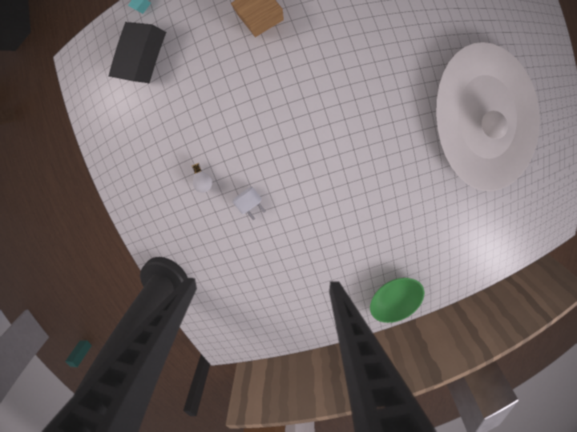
<question>Order the ball at column 494, row 124 and the bowl at column 397, row 300 by distance to the camera: which is closest?</question>
<answer>The ball</answer>
<question>Order the block at column 258, row 14 and the plug at column 248, row 202 by distance to the camera: which is closest?</question>
<answer>The block</answer>
<question>Order the plate at column 466, row 106 and the box at column 137, row 52 by distance to the camera: which is closest?</question>
<answer>The box</answer>
<question>Order point column 421, row 389 and point column 488, row 177 by distance to the camera: which is closest?</question>
<answer>Point column 488, row 177</answer>
